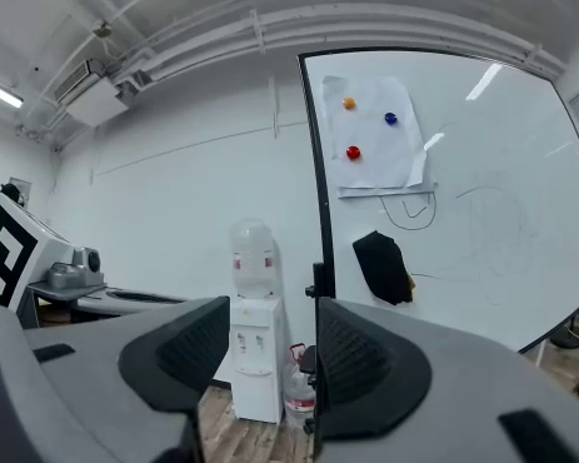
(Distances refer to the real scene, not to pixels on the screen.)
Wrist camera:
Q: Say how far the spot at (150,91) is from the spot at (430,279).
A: about 3.06 m
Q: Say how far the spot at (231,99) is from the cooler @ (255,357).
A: about 2.09 m
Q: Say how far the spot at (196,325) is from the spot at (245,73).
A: about 2.20 m
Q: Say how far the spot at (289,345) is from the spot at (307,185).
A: about 1.12 m
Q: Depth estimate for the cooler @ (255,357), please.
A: about 1.04 m
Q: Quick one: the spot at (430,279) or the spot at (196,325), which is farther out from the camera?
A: the spot at (430,279)
